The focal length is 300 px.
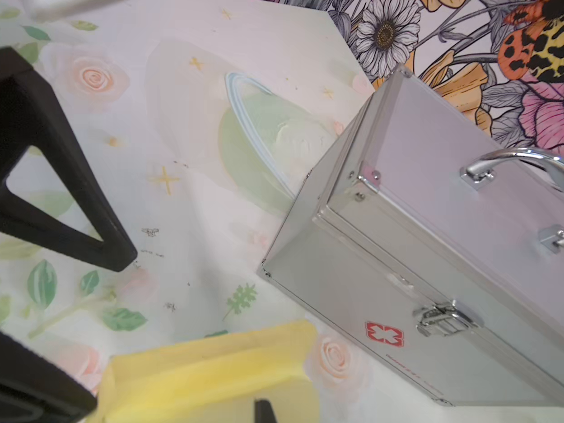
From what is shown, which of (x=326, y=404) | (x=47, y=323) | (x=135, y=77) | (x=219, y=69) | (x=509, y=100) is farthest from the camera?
(x=509, y=100)

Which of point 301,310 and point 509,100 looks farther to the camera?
point 509,100

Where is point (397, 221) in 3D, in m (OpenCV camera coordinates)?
(0.073, 0.008, 0.204)

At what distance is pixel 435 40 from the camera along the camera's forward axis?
529mm

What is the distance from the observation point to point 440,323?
238 millimetres

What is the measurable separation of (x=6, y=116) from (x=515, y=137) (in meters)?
0.557

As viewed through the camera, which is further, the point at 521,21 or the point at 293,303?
the point at 521,21

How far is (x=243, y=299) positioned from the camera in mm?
288

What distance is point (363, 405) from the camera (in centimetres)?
29.7

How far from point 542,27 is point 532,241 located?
12.72 inches

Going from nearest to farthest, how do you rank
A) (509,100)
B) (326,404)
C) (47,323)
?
(47,323)
(326,404)
(509,100)

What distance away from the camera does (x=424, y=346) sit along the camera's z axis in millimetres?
279

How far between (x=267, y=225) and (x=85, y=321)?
0.640ft

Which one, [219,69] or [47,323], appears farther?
[219,69]

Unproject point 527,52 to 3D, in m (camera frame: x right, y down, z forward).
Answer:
(0.314, -0.189, 0.444)

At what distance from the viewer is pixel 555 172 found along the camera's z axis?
22.4 cm

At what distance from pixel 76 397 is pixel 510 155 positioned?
0.278 m

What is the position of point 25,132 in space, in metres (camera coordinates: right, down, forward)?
(-0.098, -0.028, 0.108)

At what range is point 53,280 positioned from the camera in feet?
0.728

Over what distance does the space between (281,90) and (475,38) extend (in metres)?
0.284

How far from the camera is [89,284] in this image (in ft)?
0.762

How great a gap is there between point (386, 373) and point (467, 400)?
3.10 inches

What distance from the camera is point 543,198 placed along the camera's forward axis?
288 millimetres
